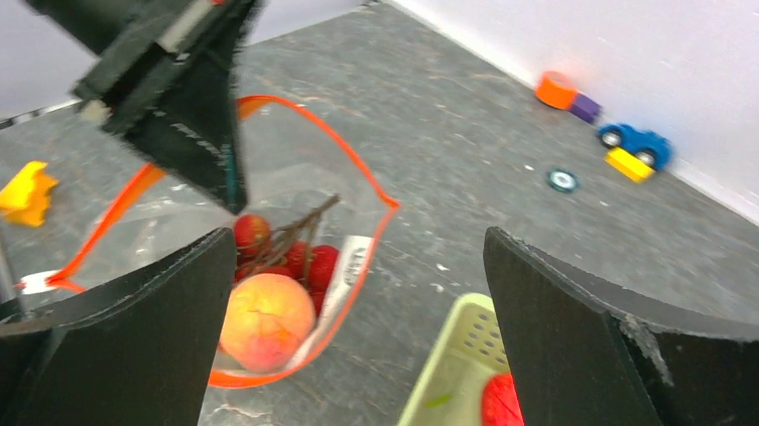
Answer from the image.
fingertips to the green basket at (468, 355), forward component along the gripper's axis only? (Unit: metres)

0.048 metres

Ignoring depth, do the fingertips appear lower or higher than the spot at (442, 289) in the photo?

Higher

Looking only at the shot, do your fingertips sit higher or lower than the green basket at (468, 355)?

Higher

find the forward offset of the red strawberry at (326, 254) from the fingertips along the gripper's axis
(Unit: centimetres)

10.1 centimetres

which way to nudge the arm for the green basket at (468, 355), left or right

Right

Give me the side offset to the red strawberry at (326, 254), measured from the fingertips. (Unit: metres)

Left by 0.029 metres

